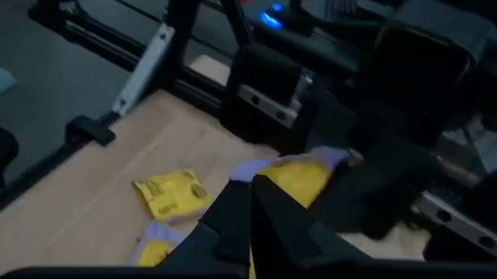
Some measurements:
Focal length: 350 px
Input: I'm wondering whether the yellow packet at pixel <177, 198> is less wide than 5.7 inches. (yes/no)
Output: yes
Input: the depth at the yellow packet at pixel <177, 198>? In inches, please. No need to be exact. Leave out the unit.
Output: 16
